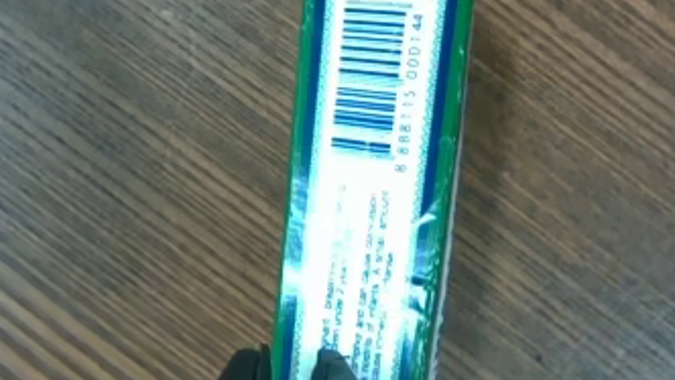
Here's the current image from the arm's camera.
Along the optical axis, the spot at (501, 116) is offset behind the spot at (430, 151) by 0.041m.
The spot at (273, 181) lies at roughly 0.136m from the camera.
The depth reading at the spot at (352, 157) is 0.091m.
